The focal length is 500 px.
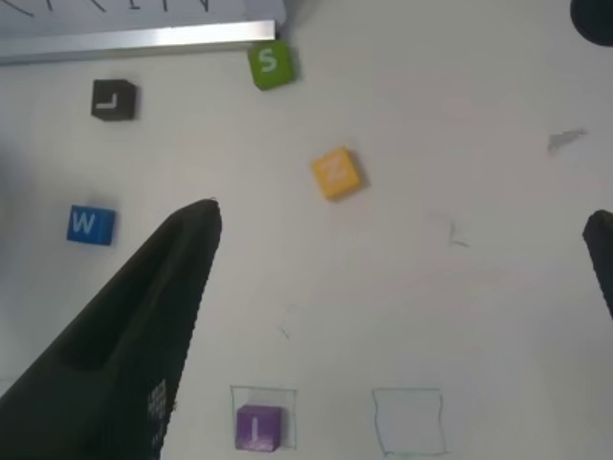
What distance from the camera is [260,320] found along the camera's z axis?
1.272 feet

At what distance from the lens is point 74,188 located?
0.44 meters

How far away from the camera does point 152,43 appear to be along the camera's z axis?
41.7cm

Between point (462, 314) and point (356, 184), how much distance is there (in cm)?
12.2

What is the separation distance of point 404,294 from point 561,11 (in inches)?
9.44

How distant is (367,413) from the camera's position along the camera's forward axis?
35.9 centimetres

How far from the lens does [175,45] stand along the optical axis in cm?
41.4

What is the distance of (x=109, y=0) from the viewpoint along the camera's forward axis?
0.41m

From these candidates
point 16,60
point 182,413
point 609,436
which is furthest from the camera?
point 16,60

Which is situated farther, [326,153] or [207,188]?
[207,188]

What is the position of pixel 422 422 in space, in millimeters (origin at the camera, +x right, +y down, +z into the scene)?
(85, 140, 348)

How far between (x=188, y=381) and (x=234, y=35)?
272 mm

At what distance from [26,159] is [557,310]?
17.73 inches

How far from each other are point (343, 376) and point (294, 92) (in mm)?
223

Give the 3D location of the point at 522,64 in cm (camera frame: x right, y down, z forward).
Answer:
(16.0, -12.3, 35.4)

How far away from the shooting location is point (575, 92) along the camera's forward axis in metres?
0.34

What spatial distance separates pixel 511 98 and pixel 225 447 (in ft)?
1.12

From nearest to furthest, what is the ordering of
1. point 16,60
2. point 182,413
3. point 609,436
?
point 609,436
point 182,413
point 16,60

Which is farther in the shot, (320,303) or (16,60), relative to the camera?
(16,60)

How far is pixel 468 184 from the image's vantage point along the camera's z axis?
0.36m

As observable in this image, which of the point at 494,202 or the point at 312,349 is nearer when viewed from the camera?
the point at 494,202

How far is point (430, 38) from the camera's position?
0.37 metres

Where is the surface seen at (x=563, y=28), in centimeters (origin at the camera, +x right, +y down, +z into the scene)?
(18.9, -14.9, 34.9)
